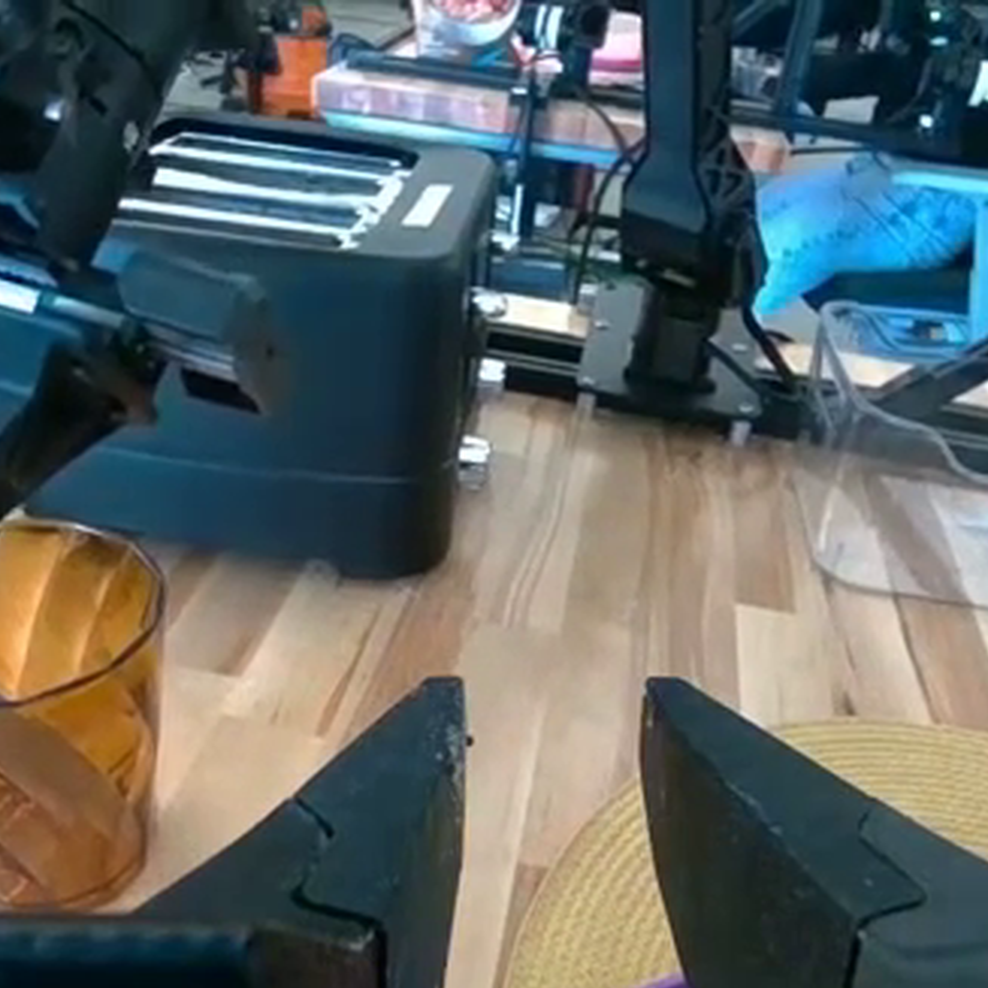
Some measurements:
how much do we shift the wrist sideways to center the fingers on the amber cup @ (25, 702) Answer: 0.136 m left
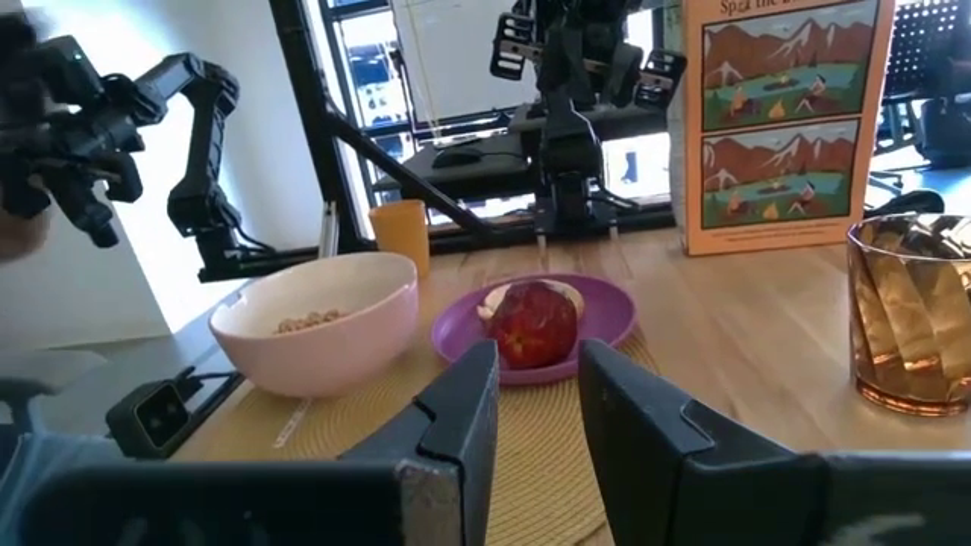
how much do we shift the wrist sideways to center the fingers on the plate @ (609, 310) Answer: 0.097 m right
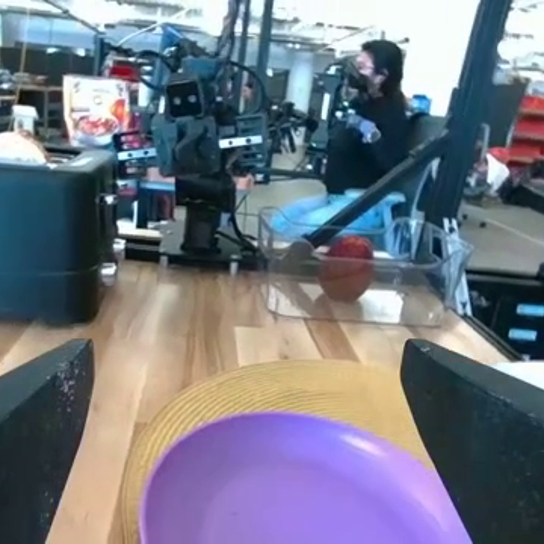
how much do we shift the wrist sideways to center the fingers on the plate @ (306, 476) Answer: 0.056 m right
